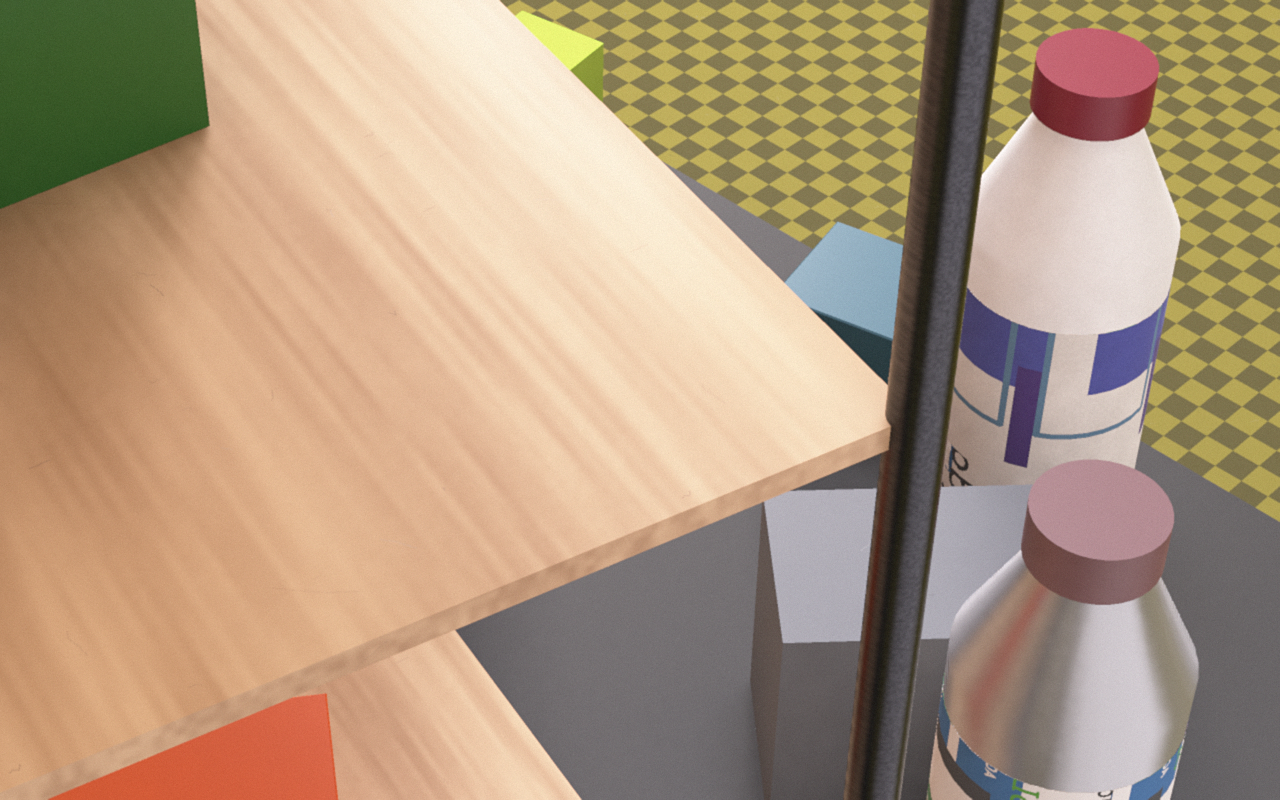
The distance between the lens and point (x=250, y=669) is fifteen inches.
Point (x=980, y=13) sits fifteen inches from the camera.
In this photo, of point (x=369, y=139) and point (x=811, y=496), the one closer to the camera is point (x=369, y=139).
